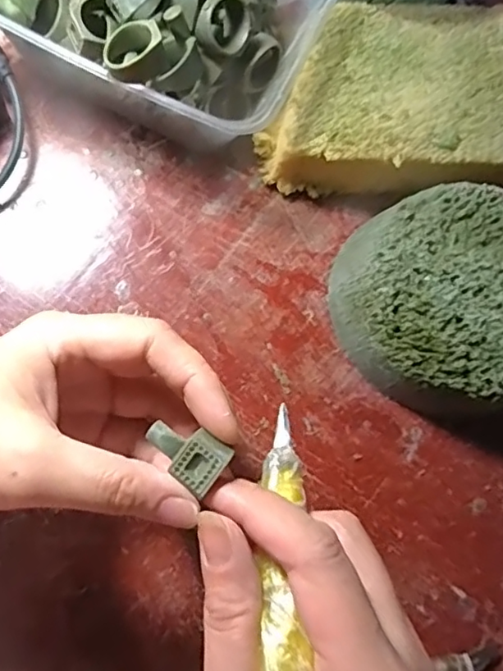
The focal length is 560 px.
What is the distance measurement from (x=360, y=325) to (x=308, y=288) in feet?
0.121

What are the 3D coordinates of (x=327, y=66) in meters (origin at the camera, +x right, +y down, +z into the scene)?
(0.035, -0.136, 0.283)

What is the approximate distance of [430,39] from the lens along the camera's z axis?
29.4 cm

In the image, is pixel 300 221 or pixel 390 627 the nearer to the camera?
pixel 390 627

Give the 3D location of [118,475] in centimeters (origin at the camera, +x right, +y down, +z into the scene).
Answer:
(-4.6, 4.6, 18.7)

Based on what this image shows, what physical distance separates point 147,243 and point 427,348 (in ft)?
0.472

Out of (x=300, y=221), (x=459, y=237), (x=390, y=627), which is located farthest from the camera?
(x=300, y=221)

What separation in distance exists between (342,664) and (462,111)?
0.245m

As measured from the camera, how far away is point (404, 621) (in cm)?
20.0

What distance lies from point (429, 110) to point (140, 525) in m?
0.244

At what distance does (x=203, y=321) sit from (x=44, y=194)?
0.360ft

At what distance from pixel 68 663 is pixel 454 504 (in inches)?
7.67

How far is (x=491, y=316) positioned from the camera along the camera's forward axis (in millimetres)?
271

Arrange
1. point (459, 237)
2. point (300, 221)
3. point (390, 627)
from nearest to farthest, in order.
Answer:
1. point (390, 627)
2. point (459, 237)
3. point (300, 221)

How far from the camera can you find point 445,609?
11.39 inches

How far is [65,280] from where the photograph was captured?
0.932ft

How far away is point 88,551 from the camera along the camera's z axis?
26.1cm

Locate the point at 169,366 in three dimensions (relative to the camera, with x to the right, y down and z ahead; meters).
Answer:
(-0.031, 0.010, 0.201)

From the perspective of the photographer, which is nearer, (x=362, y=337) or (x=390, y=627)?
(x=390, y=627)

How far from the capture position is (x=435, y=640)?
28.6 cm

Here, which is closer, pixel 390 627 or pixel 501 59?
pixel 390 627

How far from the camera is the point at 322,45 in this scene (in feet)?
0.933

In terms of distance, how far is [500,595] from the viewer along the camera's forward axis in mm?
295
